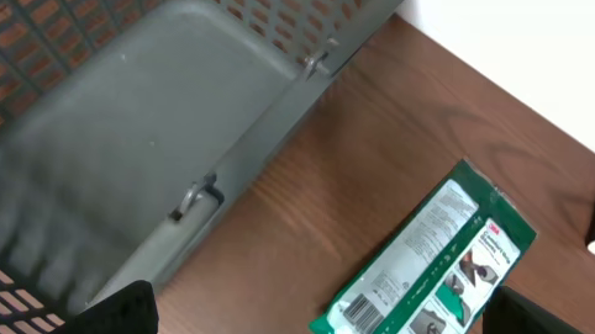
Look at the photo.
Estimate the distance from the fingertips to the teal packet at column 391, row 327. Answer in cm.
The teal packet at column 391, row 327 is 36.4 cm away.

